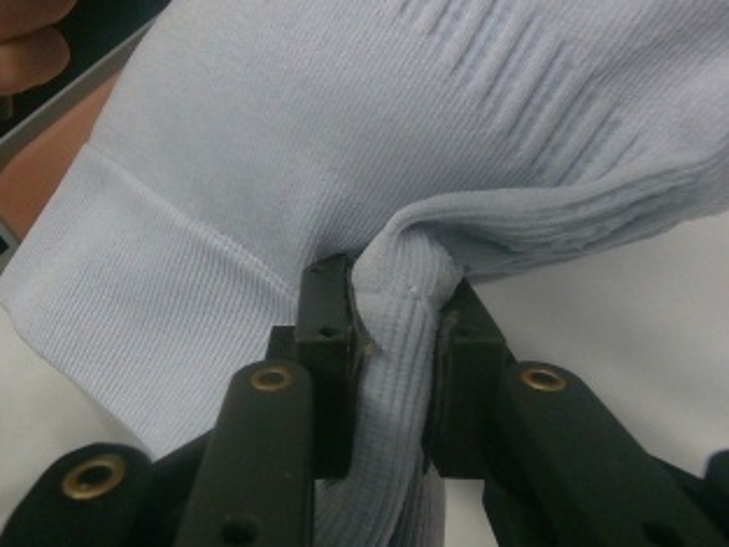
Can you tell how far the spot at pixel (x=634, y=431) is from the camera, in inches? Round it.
Approx. 9 inches.
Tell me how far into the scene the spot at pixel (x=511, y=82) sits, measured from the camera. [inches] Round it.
Approx. 3 inches.
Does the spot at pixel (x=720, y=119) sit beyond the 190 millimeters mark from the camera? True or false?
False.
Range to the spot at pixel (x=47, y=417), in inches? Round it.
Approx. 12 inches.
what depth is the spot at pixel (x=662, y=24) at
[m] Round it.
Approx. 0.08 meters.
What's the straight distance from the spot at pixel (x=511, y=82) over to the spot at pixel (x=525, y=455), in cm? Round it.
Approx. 6 centimeters.
